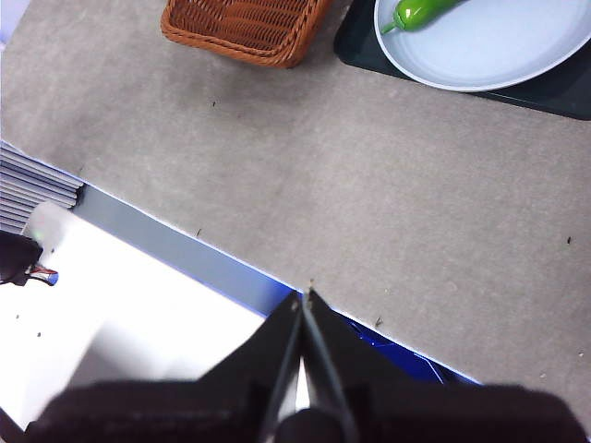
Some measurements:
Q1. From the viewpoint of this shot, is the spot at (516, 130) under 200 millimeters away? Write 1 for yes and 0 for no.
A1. 0

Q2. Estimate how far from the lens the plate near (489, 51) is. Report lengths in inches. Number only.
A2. 15

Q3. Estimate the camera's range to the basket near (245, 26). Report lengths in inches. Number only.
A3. 20

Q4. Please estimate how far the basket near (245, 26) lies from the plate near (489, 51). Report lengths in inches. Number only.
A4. 11

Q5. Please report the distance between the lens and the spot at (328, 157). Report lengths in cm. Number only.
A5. 42

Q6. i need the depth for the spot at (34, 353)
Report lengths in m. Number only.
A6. 0.51

